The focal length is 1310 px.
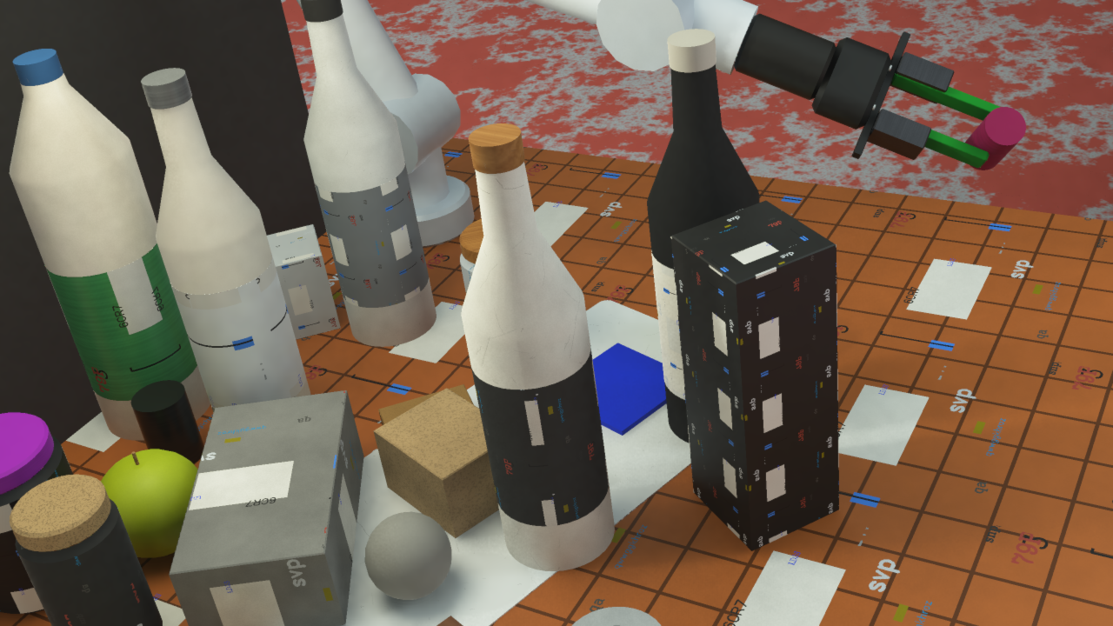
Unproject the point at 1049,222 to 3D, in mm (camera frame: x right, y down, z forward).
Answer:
(438, -81, 1166)

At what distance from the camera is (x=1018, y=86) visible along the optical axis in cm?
289.0

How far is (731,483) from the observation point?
856 mm

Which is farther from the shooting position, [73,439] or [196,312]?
[73,439]

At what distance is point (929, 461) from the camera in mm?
919

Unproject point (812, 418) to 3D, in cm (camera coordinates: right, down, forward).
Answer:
(16.3, 6.7, 83.5)

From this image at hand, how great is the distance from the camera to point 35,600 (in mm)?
890

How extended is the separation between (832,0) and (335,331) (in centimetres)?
262.4

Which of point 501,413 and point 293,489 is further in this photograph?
point 293,489

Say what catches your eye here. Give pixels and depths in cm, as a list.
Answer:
- cylinder [168, 419]: 99.4 cm
- tile [627, 387]: 102.7 cm

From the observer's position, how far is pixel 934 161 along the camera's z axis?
8.688 ft

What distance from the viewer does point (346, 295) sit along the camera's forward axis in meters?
1.118

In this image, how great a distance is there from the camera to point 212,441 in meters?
0.934

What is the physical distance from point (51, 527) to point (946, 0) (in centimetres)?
304.0

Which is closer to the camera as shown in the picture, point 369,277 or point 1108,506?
point 1108,506

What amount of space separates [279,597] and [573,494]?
0.652 feet

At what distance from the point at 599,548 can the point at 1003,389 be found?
0.335m

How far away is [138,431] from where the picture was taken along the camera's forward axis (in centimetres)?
105.3
